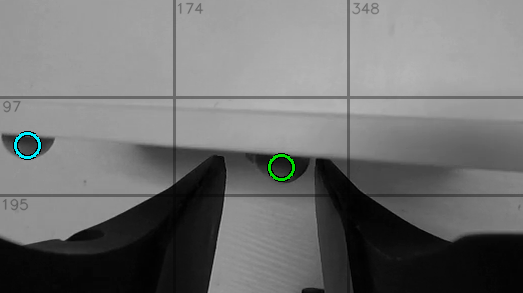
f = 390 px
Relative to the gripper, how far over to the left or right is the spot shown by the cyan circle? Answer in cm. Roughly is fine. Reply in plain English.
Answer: Close to 10 cm to the left.
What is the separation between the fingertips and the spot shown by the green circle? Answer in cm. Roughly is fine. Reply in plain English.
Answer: The spot shown by the green circle is 2 cm away.
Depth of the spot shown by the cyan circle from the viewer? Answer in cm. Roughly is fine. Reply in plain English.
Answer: Around 16 cm.
